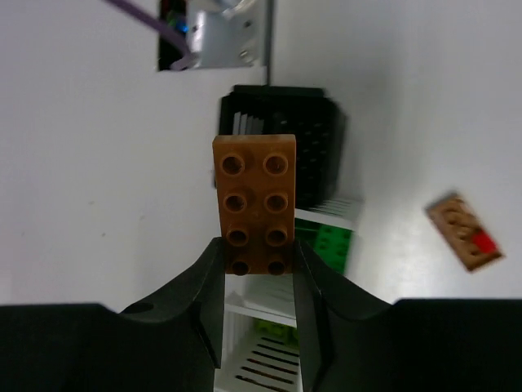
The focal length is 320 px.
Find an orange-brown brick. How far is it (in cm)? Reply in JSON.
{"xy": [254, 165], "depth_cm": 12.2}
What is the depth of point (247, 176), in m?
0.12
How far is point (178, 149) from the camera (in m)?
0.37
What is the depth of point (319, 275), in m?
0.10
